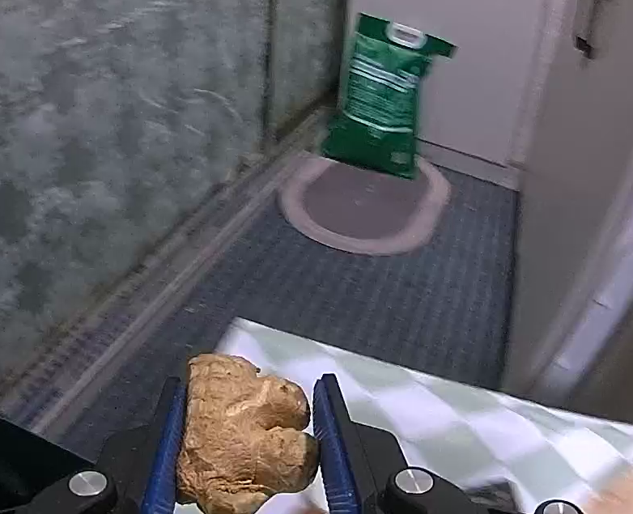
Where along the depth axis is the checked worktop near (534, 426), counting from the camera (millimetres)? Roughly is fine.
=> 231 mm
Does the knobbly tan ginger root near (244, 436) appear deeper in the image than the spot at (236, 70)? Write 1 for yes and 0 for no.
=> 0
Between the spot at (355, 119) and the spot at (284, 307), what's closest to the camera?
=> The spot at (284, 307)
How far does the camera sit from the spot at (593, 350) (millimetres)? Roughly is fine.
=> 551 mm
Would you say the spot at (504, 36) or the spot at (197, 422) is farther from the camera?
=> The spot at (504, 36)
How far away from the viewer does the spot at (393, 279) sit (millimetres)? Roughly is fine.
=> 1029 mm
Work out how far the knobbly tan ginger root near (244, 436) is from the checked worktop near (534, 426). (Unit: millimetres) Roughly is fine.
=> 189 mm
Distance of the spot at (504, 36) relative to the spot at (593, 350) (millimetres)? Roughly is fine.
=> 942 mm
